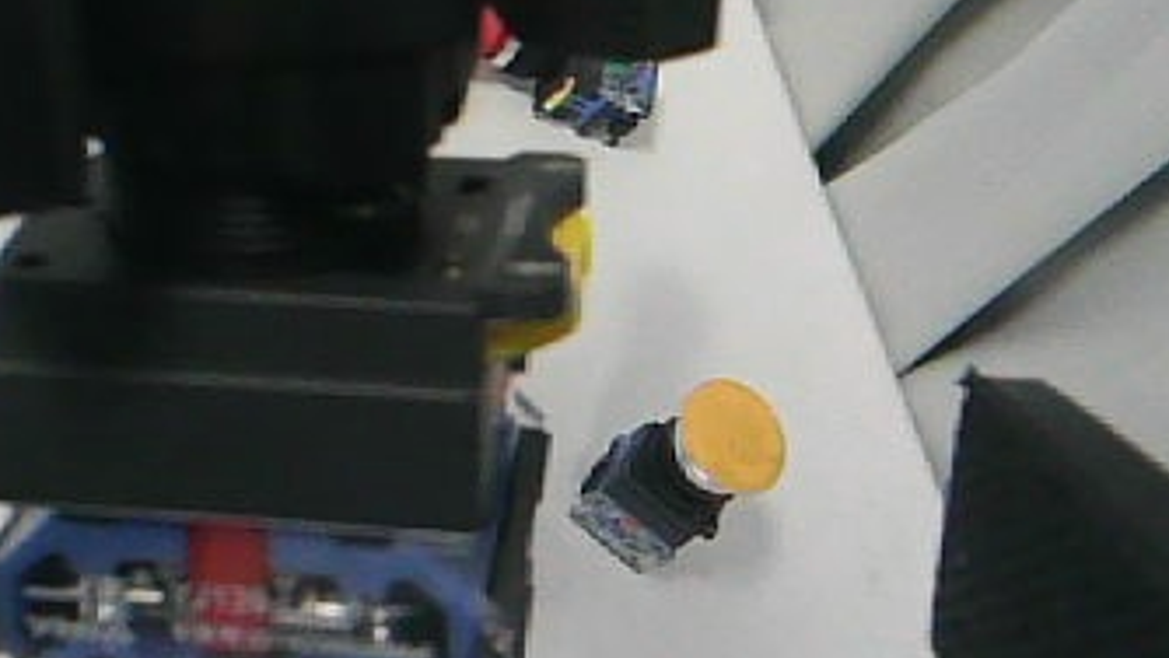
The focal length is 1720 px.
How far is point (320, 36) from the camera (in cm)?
9.8
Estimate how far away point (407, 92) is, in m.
0.104
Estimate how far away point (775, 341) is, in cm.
69.0
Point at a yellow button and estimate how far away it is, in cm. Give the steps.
Position in the image: (729, 425)
Endpoints: (733, 383), (733, 491)
Size in pixels = 491 - 383 = 108 px
Real size ≈ 3.5 cm
Depth = focal length × real size / size in pixels = 1720 × 3.5 / 108 = 55.7 cm
